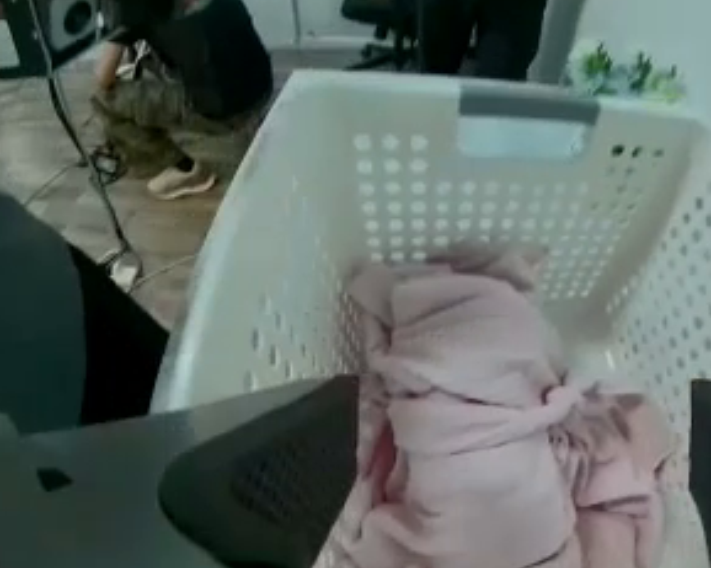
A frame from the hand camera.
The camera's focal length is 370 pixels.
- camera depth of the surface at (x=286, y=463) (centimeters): 7
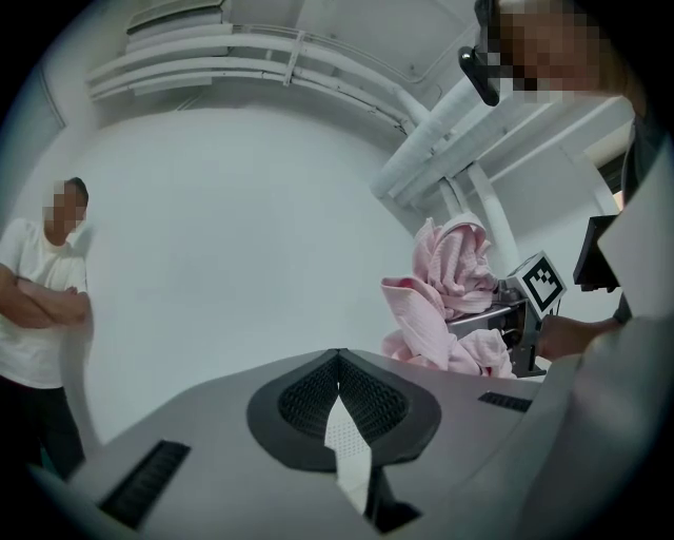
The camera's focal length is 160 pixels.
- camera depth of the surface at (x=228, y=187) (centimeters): 55
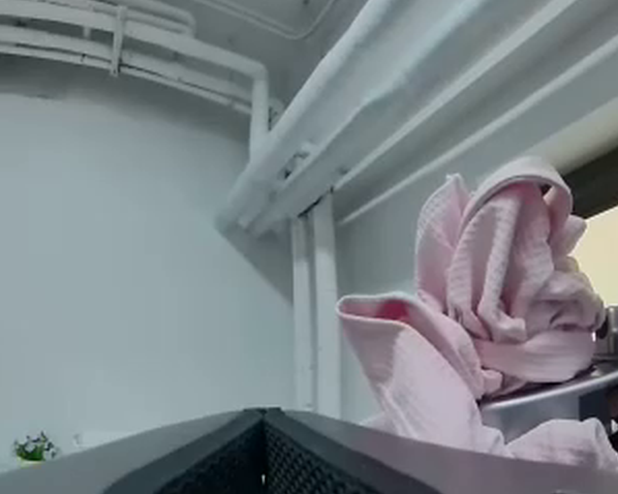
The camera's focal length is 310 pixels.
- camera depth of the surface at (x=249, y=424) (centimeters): 9
